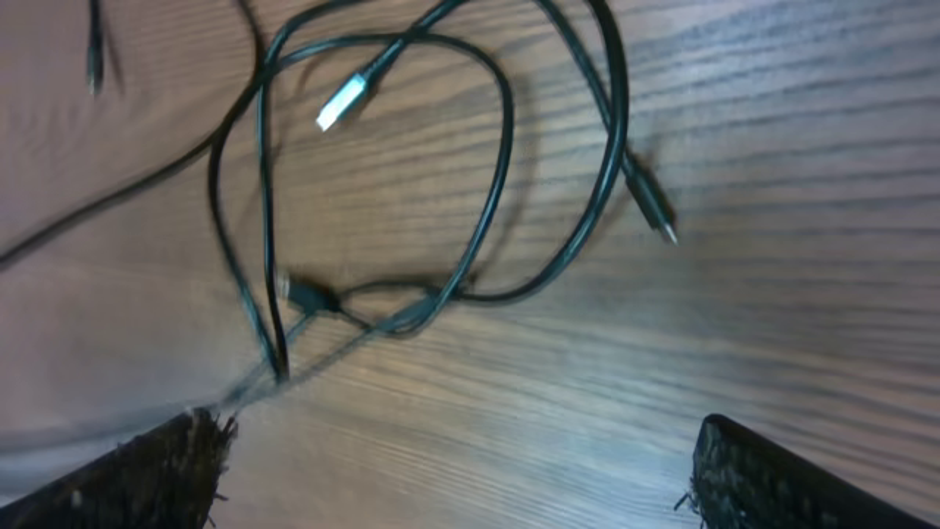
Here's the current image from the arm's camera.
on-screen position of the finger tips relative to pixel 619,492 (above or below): above
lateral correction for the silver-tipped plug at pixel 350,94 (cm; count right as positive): -6
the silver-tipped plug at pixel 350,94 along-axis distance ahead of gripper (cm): 17
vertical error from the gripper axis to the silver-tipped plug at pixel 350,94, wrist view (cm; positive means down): -5
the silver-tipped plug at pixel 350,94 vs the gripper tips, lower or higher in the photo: higher
